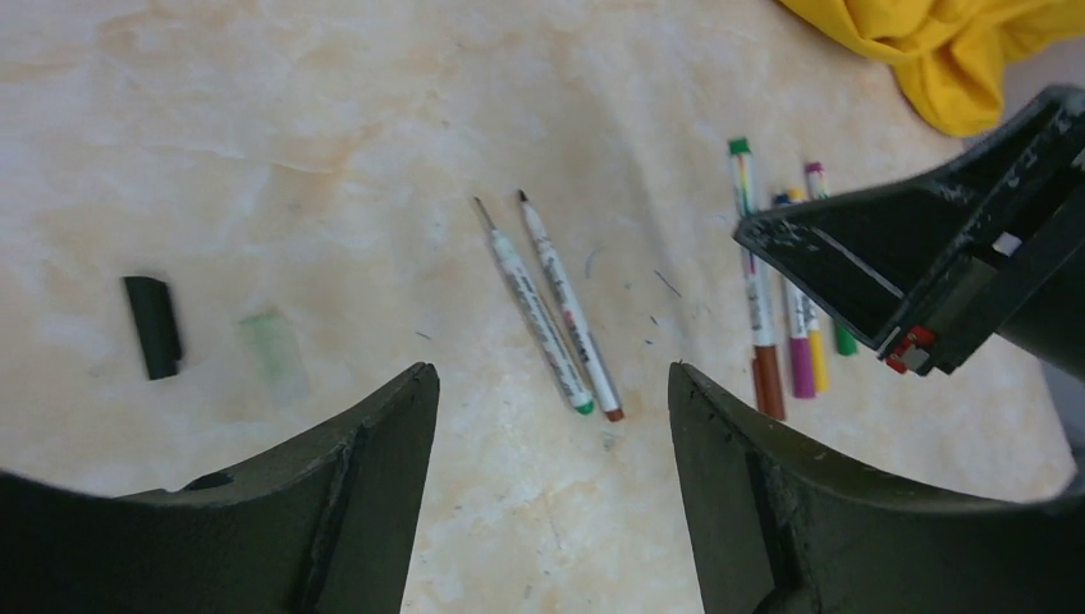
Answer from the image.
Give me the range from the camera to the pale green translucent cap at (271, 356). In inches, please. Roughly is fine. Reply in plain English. The depth of the pale green translucent cap at (271, 356) is 9 inches.
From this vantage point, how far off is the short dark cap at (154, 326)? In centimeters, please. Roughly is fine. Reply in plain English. The z-distance from the camera to the short dark cap at (154, 326) is 21 centimeters.
